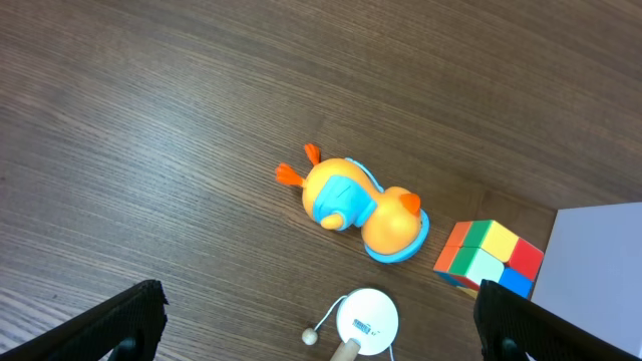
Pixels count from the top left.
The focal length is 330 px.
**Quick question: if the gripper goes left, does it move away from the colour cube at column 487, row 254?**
Yes.

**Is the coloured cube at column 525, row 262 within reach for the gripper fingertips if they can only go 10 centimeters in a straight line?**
No.

